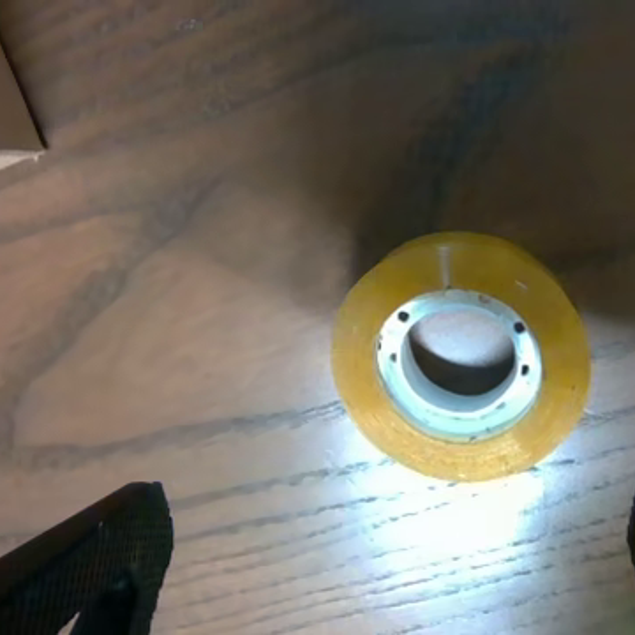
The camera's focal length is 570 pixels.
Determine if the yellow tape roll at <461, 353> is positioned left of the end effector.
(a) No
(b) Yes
a
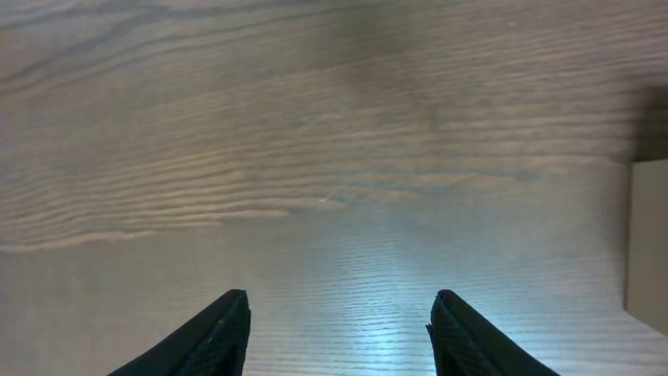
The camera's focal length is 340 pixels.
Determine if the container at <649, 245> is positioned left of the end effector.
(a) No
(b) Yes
a
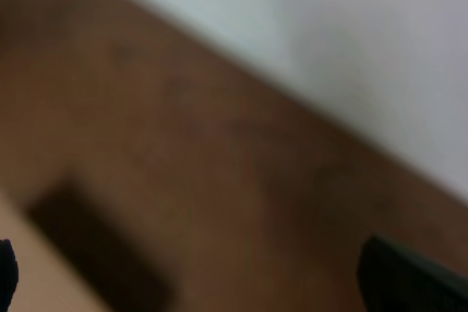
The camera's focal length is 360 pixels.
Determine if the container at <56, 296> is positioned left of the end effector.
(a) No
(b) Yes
b
